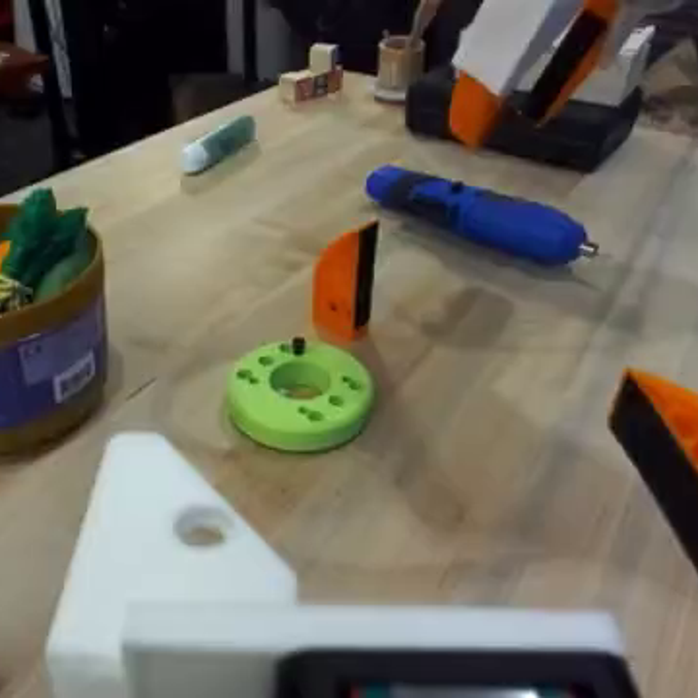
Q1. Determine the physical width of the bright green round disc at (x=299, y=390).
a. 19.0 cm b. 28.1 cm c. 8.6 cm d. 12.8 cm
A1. c. 8.6 cm

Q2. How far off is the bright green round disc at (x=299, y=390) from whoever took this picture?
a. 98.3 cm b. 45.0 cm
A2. b. 45.0 cm

